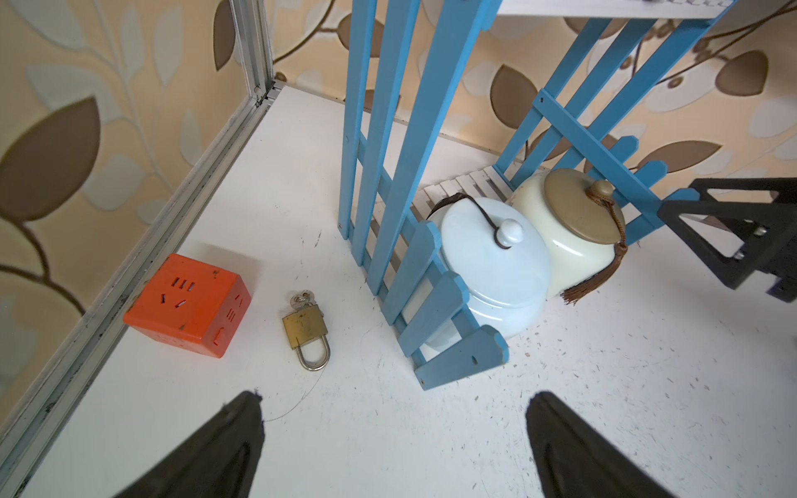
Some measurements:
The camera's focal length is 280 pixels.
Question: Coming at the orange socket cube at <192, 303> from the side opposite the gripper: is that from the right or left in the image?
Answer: left

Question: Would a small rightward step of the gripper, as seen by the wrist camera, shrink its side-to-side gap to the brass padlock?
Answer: no

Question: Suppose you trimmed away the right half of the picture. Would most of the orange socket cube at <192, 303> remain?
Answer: yes

